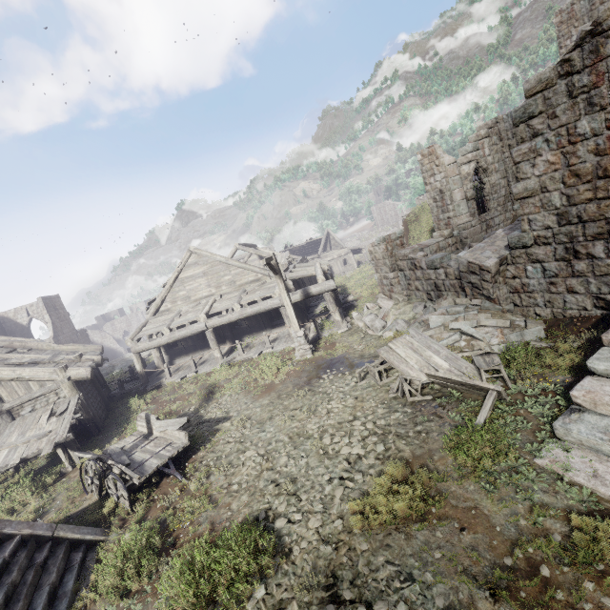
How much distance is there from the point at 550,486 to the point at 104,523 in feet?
31.4

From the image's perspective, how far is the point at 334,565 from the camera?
4.78 metres

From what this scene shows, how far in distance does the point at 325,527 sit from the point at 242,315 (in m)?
11.6

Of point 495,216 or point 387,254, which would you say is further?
point 495,216

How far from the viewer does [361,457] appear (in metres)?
6.77

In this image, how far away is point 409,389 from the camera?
859 centimetres

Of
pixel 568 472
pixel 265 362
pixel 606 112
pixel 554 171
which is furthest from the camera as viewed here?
pixel 265 362

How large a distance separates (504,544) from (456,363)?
4654 millimetres

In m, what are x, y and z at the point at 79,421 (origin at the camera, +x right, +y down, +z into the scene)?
(-9.83, 5.09, 13.30)

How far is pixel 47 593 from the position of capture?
5.48 meters

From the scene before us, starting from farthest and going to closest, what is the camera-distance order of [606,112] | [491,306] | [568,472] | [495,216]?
[495,216] > [491,306] > [606,112] > [568,472]

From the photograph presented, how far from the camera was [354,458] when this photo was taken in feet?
22.4

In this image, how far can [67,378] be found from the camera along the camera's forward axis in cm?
1262

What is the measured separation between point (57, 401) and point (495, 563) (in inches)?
623

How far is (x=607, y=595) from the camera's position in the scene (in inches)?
139

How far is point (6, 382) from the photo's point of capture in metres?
12.3

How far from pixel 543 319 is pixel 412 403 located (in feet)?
16.9

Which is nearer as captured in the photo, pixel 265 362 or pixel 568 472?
pixel 568 472

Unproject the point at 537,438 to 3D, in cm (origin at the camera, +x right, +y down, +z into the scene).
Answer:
(432, 249, 568)

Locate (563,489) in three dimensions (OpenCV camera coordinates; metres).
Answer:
(4.04, 2.88, 4.76)

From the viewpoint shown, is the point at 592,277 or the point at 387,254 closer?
the point at 592,277

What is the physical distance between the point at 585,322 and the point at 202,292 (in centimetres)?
1706

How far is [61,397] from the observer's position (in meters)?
13.0
